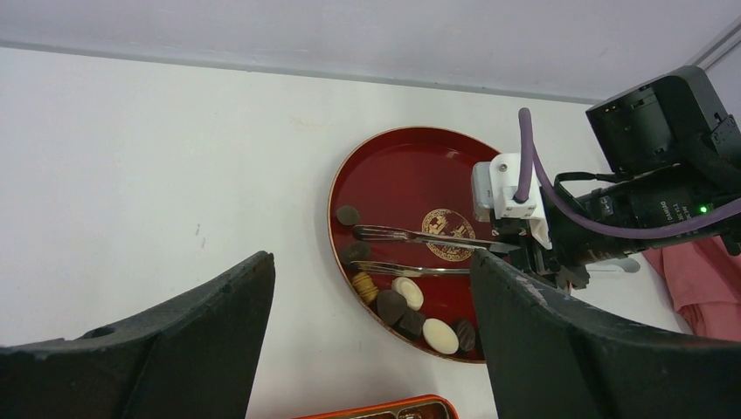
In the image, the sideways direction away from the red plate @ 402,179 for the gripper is left.
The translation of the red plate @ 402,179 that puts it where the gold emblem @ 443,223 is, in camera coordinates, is 49mm right, 55mm down and 17mm back.
